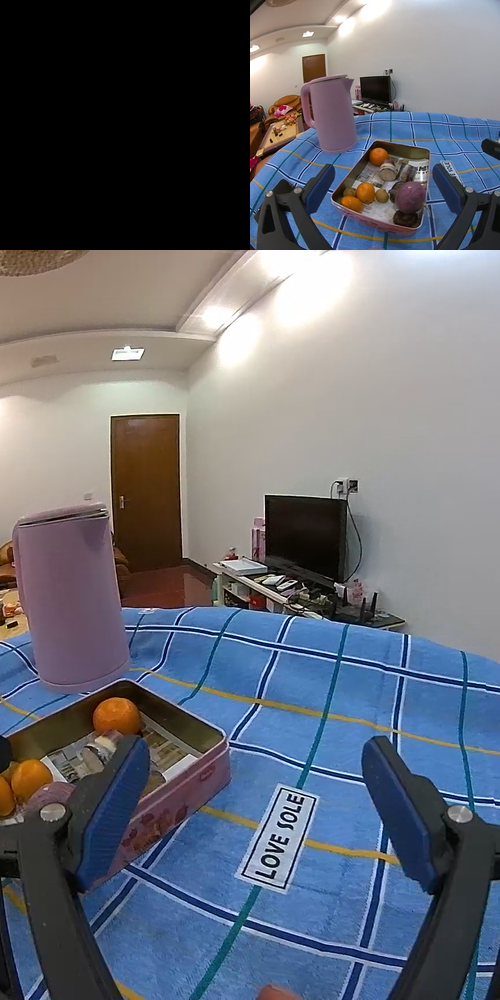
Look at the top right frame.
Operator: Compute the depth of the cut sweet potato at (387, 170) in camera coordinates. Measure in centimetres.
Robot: 22.5 cm
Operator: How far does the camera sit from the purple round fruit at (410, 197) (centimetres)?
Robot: 13.1 cm
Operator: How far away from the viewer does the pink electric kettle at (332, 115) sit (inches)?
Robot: 12.1 in
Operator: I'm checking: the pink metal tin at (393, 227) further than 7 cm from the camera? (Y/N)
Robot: Y
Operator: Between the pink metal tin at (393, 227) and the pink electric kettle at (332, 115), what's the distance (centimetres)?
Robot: 28.9 cm
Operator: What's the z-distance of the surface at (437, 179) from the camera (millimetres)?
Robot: 88 mm
